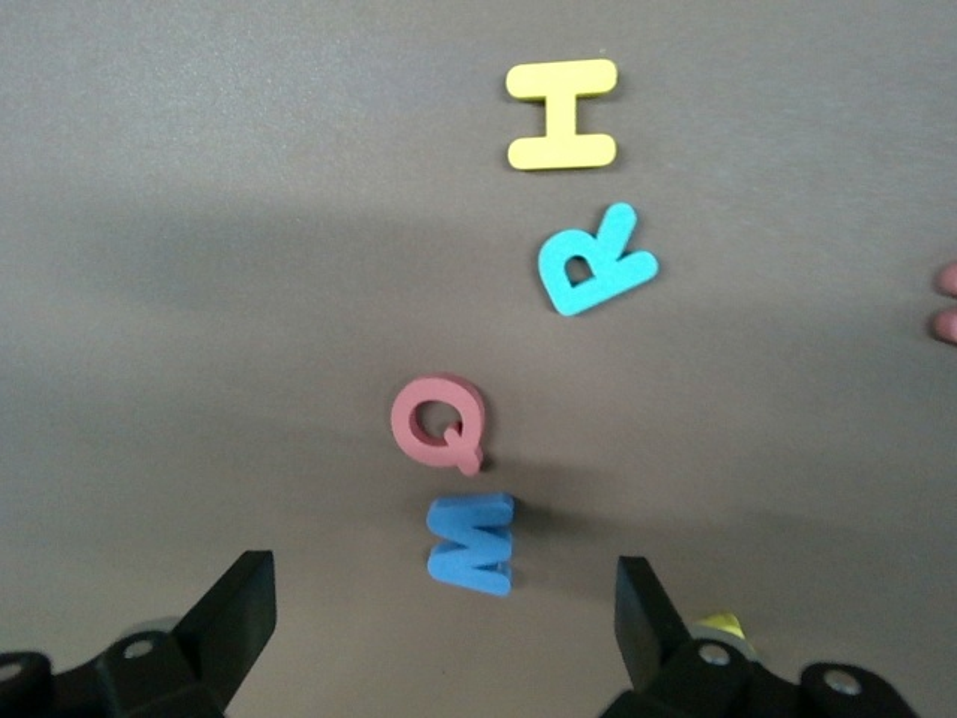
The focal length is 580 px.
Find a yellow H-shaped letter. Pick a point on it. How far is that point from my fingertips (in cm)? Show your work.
Where the fingertips would meet: pixel (446, 584), depth ~ 16.4 cm
Yellow H-shaped letter: pixel (557, 83), depth ~ 16.7 cm
Forward = object depth - fingertip depth = 16.7 - 16.4 = 0.3 cm
Right of the fingertips ~ 3.2 cm
Down from the fingertips ~ -14.4 cm
Straight-line distance = sqrt(forward**2 + right**2 + down**2) = sqrt(0.3**2 + 3.2**2 + (-14.4)**2) = 14.8 cm
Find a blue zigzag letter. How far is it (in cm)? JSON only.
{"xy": [473, 557], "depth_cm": 21.2}
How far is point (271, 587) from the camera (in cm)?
14.9
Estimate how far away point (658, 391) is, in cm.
19.4
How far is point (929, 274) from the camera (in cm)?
17.4
